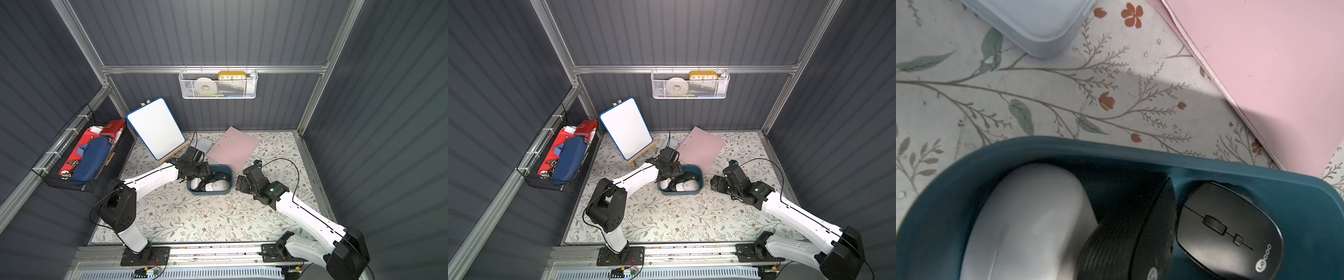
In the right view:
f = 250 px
what is distance between the spot at [1212, 117] and the white mouse at [1020, 235]
[cm] ~15.6 cm
If I'm looking through this camera, how far away is the white mouse at [1020, 235], in cm? ~11.4 cm
State how much farther from the camera the spot at [1191, 97] is than the spot at [1033, 263]. [cm] ~7.9 cm
Estimate the distance between the camera and the spot at [1235, 235]. [cm] ~16.1 cm
Tell which is farther away: the spot at [1212, 117] or the spot at [1002, 39]. the spot at [1212, 117]
What's the distance from my viewpoint to the spot at [1015, 51], in cm? ~16.3 cm
If I'm looking through this camera, how far away is the spot at [1284, 84], in cm? ~21.0 cm
